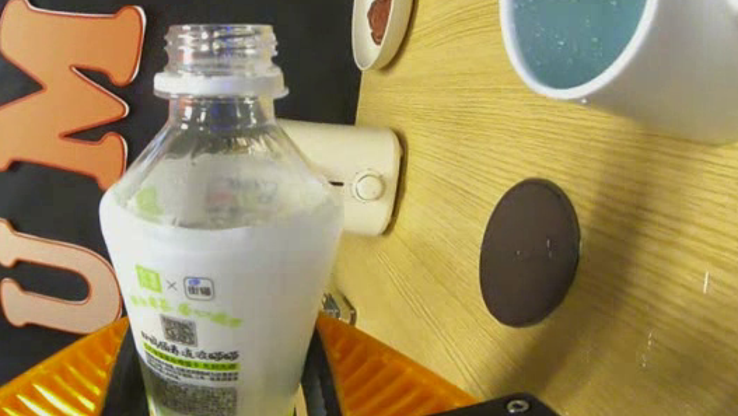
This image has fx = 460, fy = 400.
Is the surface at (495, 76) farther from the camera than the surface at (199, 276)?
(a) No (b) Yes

b

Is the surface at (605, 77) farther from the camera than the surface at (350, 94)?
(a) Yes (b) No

b

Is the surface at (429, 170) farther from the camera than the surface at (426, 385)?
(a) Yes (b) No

a

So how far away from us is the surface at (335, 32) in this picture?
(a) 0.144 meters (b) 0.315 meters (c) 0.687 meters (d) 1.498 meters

c

